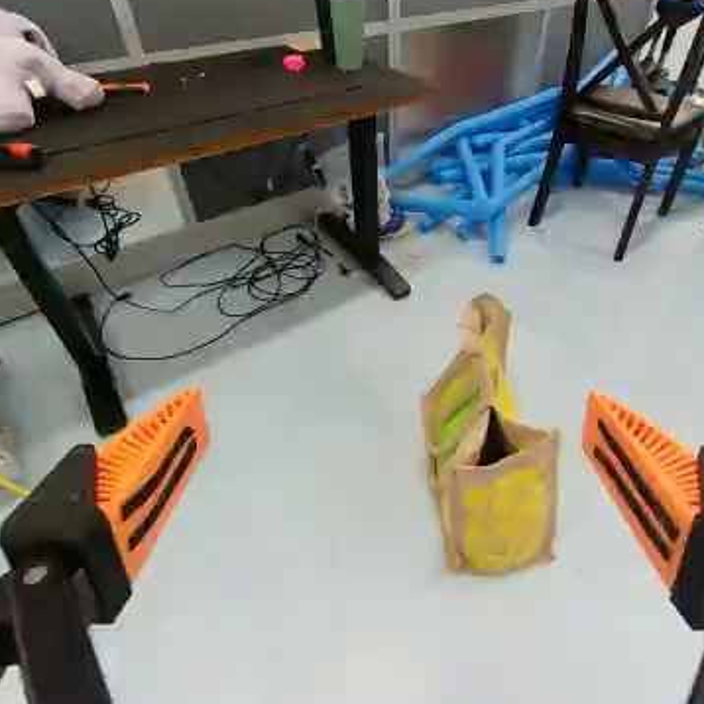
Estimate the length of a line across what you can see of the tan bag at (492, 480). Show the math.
Real size: about 31.4 cm
Edge pixels: (490, 573), (494, 412)
Apparent size = sqrt((494 - 490)^2 + (573 - 412)^2) = 161 px
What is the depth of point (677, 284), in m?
1.61
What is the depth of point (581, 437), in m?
1.16
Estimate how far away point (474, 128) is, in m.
2.09
